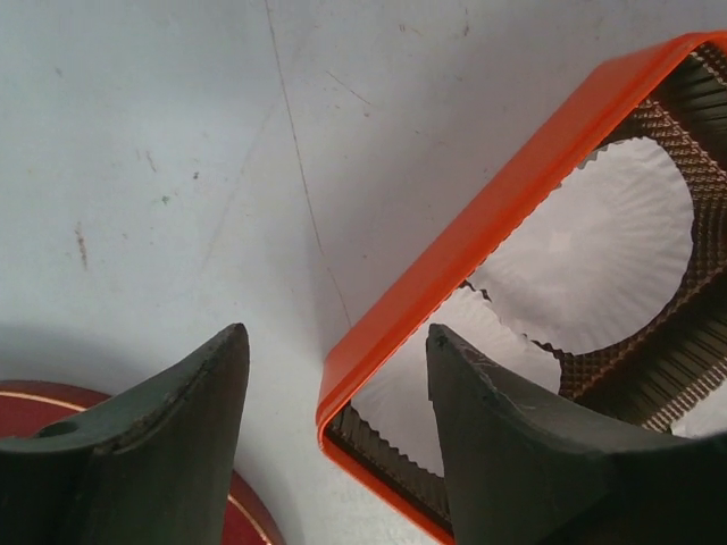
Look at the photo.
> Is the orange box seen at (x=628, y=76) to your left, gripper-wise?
no
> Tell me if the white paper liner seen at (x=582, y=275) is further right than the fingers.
yes
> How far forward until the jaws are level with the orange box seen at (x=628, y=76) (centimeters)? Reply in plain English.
The approach-axis offset between the TCP and the orange box seen at (x=628, y=76) is 7.0 centimeters.
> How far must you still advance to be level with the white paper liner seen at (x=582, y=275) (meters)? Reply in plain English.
To be level with the white paper liner seen at (x=582, y=275), the gripper must still advance 0.050 meters.
